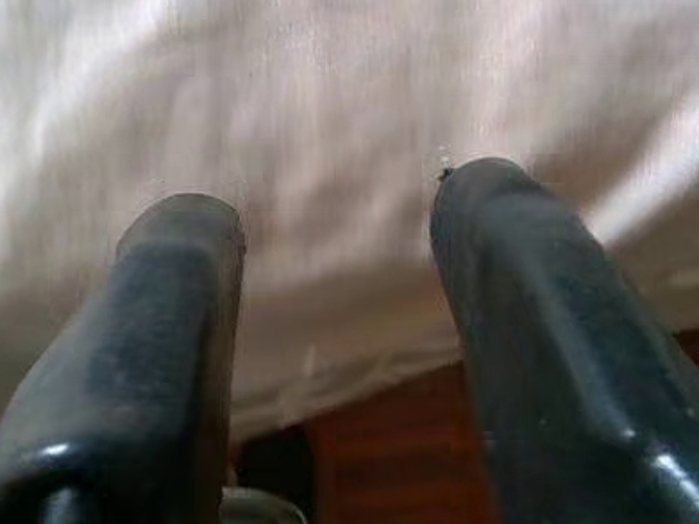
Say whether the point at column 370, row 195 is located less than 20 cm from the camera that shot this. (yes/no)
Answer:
yes
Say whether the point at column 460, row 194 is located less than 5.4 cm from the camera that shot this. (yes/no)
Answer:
no
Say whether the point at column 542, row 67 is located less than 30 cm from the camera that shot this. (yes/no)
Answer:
yes
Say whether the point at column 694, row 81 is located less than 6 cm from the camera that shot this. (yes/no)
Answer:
no
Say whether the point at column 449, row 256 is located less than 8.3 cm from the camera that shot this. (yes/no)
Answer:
no
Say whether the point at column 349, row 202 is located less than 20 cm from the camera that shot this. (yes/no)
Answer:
yes
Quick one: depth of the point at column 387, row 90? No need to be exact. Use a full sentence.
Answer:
From the look of it, the point at column 387, row 90 is 14 cm from the camera.
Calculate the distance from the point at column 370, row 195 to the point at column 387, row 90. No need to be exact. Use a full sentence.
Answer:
The distance from the point at column 370, row 195 to the point at column 387, row 90 is 2 cm.
